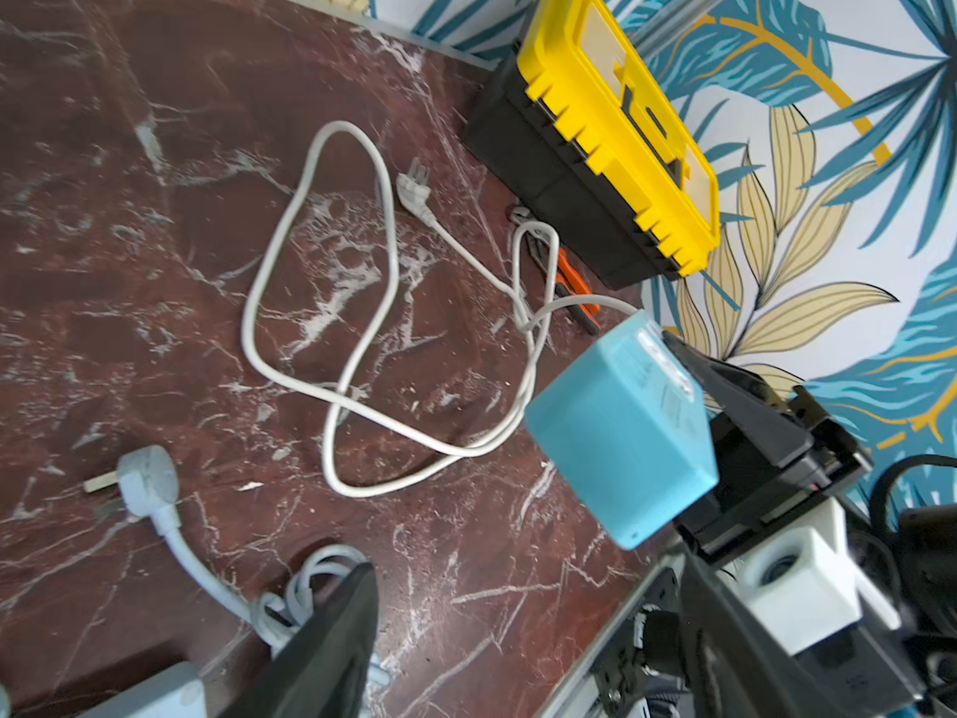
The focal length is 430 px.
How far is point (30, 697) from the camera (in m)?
0.22
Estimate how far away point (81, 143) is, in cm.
28.8
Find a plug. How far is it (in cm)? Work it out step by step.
Location: (144, 467)
Edge pixels: (138, 450), (165, 534)
Apparent span = sqrt((165 - 138)^2 + (534 - 450)^2) = 88 px
Actual span ≈ 5.0 cm
Depth = focal length * actual span / apparent span = 430 * 5.0 / 88 = 24.4 cm
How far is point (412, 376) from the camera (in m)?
0.42
